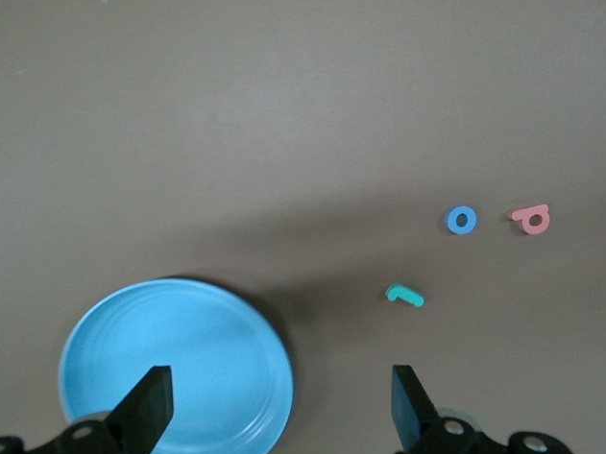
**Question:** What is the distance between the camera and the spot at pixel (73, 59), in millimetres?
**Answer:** 295 millimetres

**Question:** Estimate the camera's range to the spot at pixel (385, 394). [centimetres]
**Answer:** 34.7 centimetres

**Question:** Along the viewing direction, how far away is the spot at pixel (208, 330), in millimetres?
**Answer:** 325 millimetres

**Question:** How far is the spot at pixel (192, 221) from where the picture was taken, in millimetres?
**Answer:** 317 millimetres

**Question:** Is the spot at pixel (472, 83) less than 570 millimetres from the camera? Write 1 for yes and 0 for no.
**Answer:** 1

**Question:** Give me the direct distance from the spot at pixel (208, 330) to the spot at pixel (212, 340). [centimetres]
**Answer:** 0.9 centimetres

